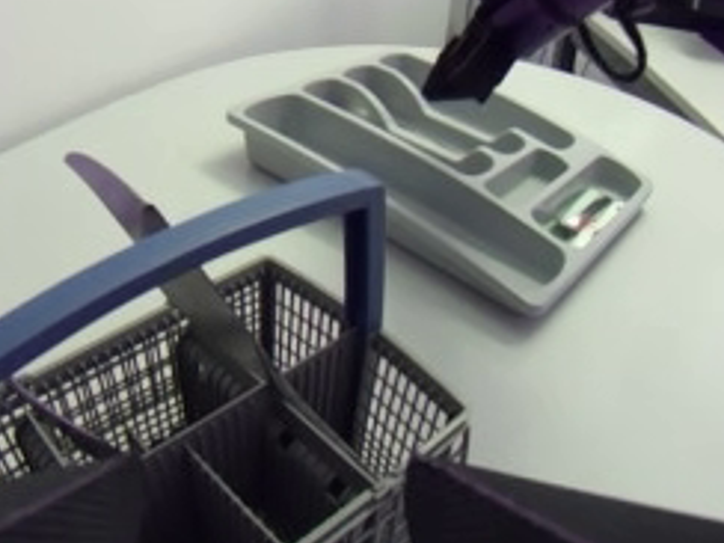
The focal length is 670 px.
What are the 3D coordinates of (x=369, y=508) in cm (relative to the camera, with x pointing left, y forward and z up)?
(-0.5, 26.6, -9.8)

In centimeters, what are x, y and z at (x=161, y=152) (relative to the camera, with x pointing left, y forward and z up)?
(21.1, 68.6, 12.8)

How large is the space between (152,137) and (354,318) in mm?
471

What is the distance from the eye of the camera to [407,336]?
506 mm

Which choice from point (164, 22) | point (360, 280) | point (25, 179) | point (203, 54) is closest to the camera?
point (360, 280)

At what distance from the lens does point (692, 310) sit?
1.853ft

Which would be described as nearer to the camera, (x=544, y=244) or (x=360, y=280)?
(x=360, y=280)

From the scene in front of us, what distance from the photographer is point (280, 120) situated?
685mm

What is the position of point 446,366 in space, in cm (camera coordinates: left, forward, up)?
(-6.3, 48.7, -6.9)

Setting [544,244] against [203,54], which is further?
[203,54]

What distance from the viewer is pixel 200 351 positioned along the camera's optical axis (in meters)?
0.343

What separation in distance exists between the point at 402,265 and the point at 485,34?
0.206 metres

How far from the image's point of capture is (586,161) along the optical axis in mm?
668

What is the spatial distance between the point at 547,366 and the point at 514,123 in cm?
34.3

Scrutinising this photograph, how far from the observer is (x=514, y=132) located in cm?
68.7

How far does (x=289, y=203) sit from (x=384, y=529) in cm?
15.3

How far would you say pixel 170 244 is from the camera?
216 millimetres

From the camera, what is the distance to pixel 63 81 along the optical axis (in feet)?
2.382

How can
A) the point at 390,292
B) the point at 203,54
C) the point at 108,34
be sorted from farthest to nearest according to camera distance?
the point at 203,54, the point at 108,34, the point at 390,292

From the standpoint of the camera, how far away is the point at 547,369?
494 mm

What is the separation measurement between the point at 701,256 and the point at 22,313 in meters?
0.638

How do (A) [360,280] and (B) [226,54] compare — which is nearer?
(A) [360,280]

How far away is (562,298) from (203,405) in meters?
0.332
